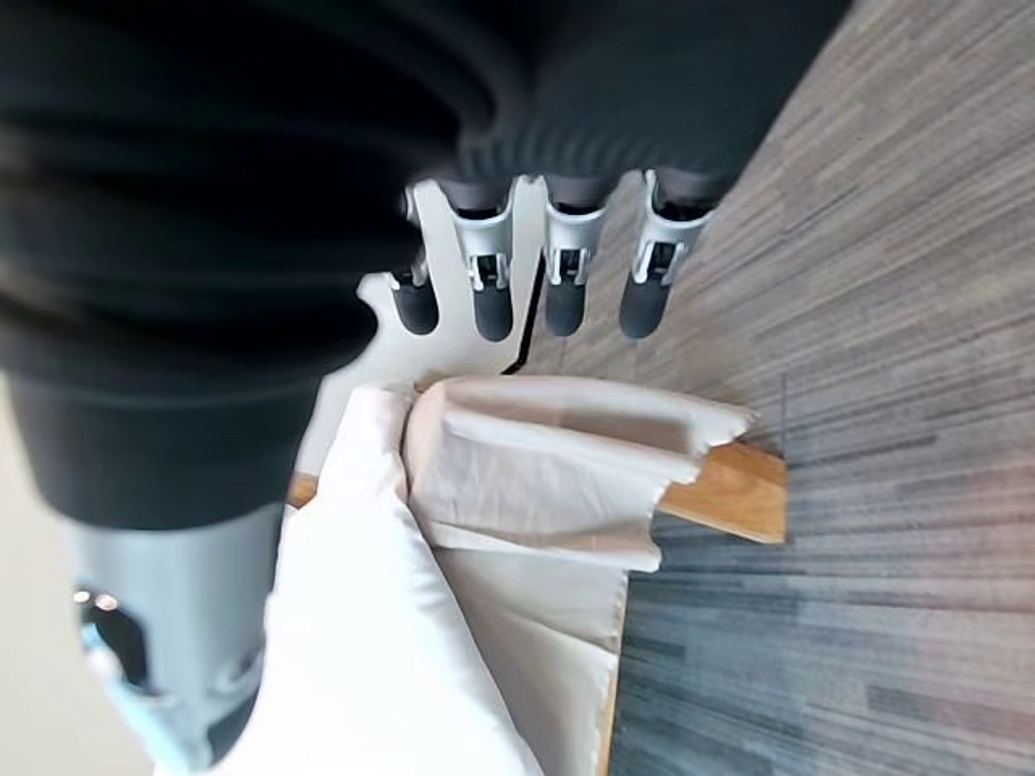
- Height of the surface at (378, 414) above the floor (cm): 53
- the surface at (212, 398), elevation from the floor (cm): 65
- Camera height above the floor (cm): 65
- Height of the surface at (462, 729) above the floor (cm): 43
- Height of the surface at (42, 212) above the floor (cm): 67
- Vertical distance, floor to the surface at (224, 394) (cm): 65
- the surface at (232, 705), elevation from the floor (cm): 64
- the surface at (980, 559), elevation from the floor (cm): 0
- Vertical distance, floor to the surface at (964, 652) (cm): 0
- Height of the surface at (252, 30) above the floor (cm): 66
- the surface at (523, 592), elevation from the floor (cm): 36
